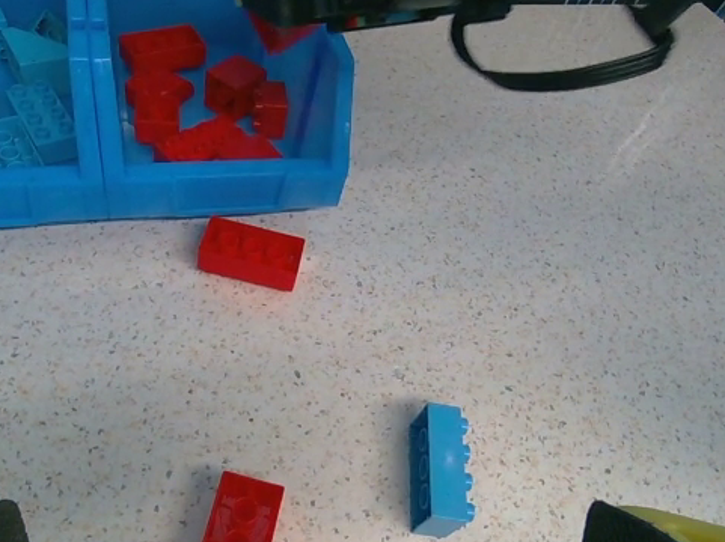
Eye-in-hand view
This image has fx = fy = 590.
1. If you stood beside the camera facing the same way as the lens, which side is the blue brick at pixel x=36, y=106 on, left or right?
left
2. From the viewpoint of someone looking back toward the camera, is the blue lego at pixel x=442, y=509 left of the blue brick at pixel x=36, y=106?
yes
